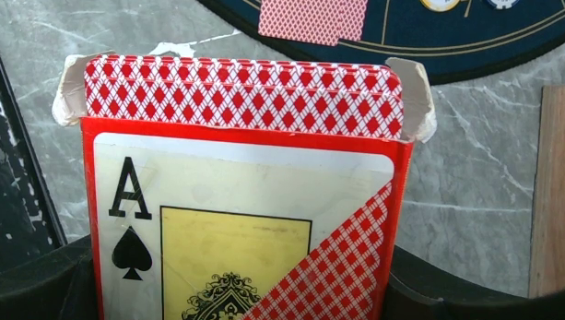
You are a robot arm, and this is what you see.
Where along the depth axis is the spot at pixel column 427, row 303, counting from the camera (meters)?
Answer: About 0.063 m.
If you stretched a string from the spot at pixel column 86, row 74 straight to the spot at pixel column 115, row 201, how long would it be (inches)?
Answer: About 1.0 in.
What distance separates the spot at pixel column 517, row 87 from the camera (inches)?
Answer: About 14.3 in.
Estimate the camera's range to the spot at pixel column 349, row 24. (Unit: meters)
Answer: About 0.316 m.
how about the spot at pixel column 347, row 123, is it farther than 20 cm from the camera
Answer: No.
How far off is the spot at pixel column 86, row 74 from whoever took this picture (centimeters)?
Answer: About 7.7 cm.
